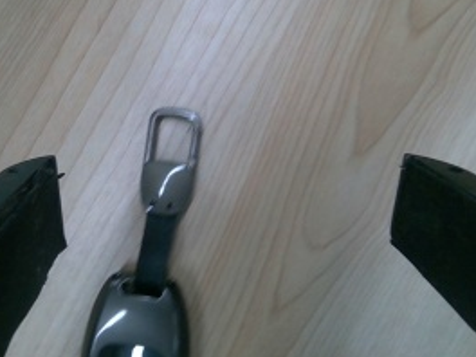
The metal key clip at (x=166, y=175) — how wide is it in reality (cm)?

2.0 centimetres

